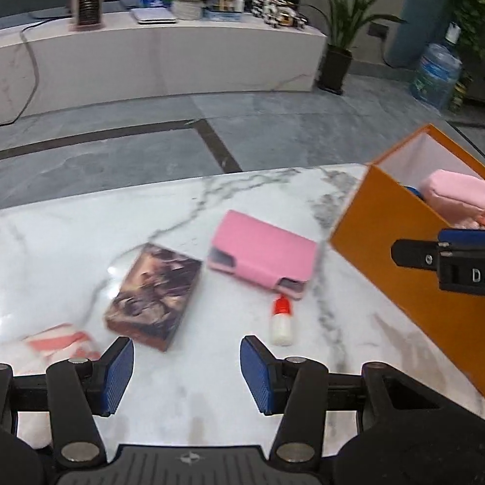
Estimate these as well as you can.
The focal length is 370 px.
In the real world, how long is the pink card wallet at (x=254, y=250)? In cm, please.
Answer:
The physical length of the pink card wallet at (x=254, y=250) comes to roughly 10.1 centimeters.
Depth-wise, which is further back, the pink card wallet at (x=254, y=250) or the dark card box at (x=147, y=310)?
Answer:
Measured from the camera, the farther of the pink card wallet at (x=254, y=250) and the dark card box at (x=147, y=310) is the pink card wallet.
